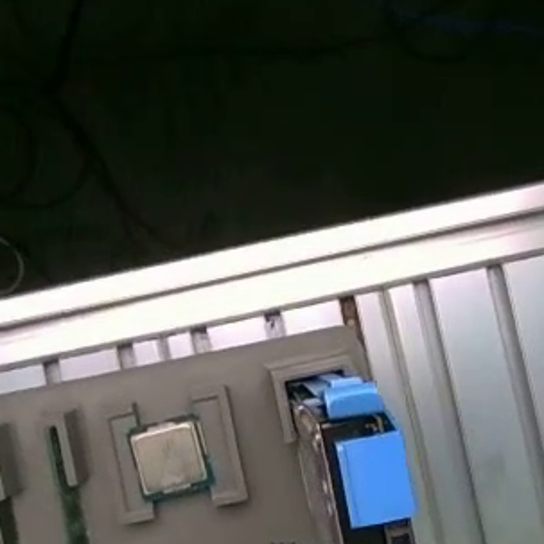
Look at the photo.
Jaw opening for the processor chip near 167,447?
approx. 3.4 centimetres

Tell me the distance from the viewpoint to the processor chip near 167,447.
approx. 35.1 centimetres

